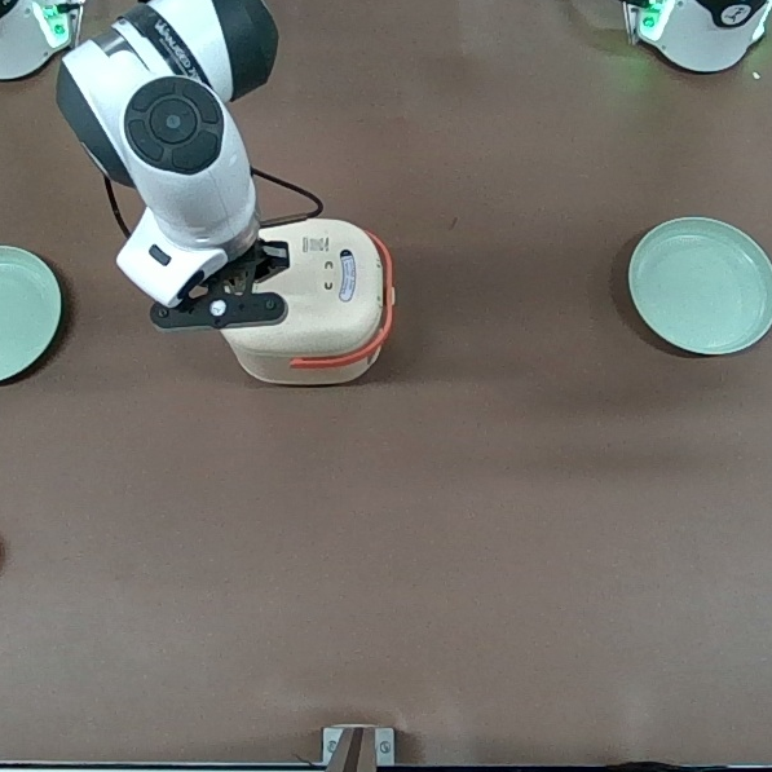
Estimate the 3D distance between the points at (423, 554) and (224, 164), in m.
0.613
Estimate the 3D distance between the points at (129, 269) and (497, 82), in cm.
76.6
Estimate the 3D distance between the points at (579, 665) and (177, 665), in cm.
46.9
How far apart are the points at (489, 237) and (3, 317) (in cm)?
67.6
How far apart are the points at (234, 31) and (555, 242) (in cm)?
66.6
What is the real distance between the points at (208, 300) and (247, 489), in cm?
39.3
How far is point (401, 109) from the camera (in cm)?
125.3
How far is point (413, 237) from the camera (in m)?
1.193
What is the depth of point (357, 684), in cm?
98.0
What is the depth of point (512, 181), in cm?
121.8
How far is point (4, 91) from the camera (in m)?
1.293
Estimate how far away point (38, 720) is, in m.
0.981
